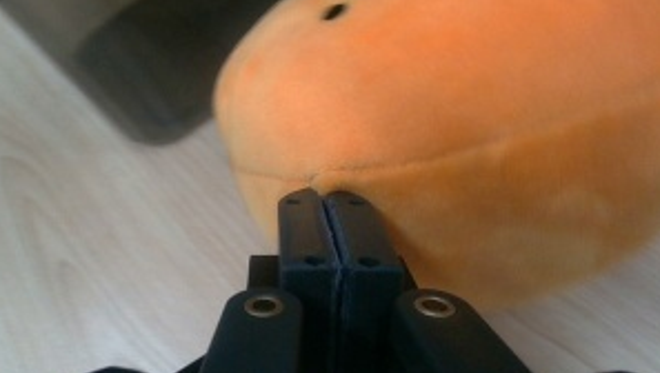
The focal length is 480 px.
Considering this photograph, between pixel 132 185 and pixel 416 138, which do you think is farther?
pixel 132 185

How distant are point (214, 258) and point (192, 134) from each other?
7.2 cm

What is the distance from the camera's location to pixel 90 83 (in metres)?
0.267

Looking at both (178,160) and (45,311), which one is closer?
(45,311)

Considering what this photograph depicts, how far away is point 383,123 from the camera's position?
0.425 feet

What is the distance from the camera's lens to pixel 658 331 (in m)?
0.167

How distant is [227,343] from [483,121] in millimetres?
100

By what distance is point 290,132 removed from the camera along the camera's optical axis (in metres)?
0.138

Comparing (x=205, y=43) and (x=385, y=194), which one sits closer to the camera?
(x=385, y=194)

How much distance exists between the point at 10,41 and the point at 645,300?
0.376 m

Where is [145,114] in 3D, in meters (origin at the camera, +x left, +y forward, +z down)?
(0.098, 0.249, -0.038)

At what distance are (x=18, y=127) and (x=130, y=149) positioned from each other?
0.081 metres

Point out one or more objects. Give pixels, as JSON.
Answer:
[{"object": "orange plush toy", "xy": [514, 109]}]

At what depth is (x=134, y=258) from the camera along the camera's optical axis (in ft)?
0.681

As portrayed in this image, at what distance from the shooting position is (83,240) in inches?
8.51

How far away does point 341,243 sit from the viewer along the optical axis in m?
0.088

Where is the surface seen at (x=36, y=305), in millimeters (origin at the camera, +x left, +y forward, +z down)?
(132, 201, 54)

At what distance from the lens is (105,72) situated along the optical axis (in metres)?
0.269
